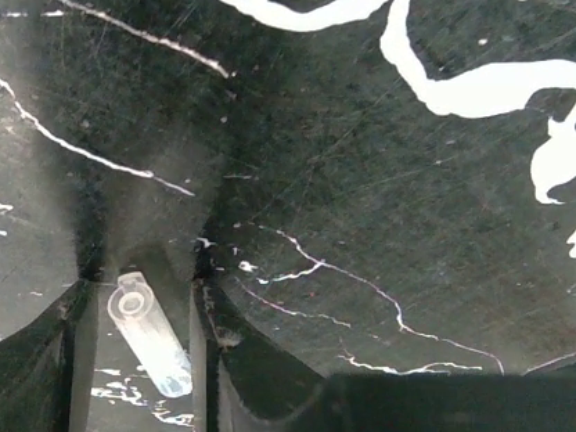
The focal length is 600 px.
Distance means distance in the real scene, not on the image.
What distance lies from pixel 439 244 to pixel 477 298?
0.090 ft

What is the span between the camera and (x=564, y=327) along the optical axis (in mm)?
182

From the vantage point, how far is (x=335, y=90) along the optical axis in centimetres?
11.1

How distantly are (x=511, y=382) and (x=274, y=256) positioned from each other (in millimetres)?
107

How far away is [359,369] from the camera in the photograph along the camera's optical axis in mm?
188

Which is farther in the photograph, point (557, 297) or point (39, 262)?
point (557, 297)

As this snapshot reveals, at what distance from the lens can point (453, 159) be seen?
0.419 feet

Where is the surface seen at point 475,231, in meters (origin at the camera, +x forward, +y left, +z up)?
(0.146, -0.041, -0.004)

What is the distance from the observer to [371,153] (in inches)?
4.85

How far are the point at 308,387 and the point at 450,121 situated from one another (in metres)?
0.062

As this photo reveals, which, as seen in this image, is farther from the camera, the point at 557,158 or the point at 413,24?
the point at 557,158

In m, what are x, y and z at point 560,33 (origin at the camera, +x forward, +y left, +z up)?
(0.110, -0.044, 0.030)

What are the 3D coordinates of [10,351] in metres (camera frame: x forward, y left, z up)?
(0.089, 0.044, -0.022)

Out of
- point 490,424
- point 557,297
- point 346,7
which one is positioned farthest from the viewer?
point 557,297

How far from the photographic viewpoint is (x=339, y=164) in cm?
12.4

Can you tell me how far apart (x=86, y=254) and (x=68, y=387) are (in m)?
0.036

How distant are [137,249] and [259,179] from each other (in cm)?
3.4

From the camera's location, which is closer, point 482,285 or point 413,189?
point 413,189

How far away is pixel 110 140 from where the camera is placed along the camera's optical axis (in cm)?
11.1

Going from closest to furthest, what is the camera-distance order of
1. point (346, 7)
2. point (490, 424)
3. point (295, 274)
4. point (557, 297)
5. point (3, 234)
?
point (490, 424), point (346, 7), point (3, 234), point (295, 274), point (557, 297)

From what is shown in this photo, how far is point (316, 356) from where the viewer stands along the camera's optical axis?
18.0 cm

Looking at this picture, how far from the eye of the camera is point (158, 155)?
115mm

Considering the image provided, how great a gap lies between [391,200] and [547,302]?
0.064 metres
